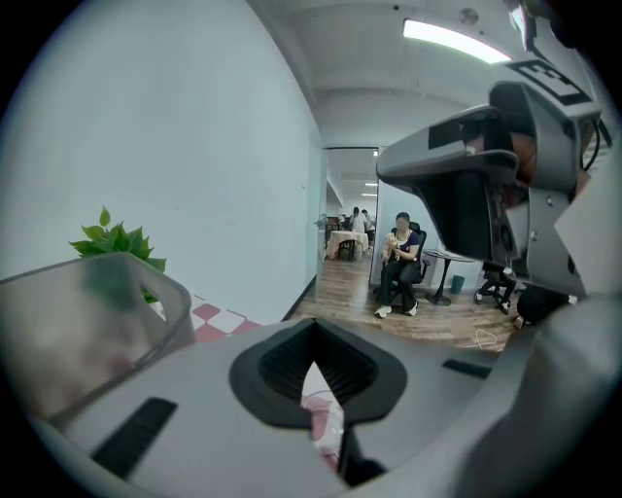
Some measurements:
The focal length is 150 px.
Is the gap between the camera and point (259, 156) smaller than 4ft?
yep
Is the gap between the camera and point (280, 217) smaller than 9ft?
yep
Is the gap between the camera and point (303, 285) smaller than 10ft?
yep
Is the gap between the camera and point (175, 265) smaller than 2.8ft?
yep
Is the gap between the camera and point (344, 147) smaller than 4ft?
nope
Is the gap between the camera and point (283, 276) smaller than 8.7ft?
yep
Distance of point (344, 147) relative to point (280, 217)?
6.0ft
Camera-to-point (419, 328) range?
4.0ft
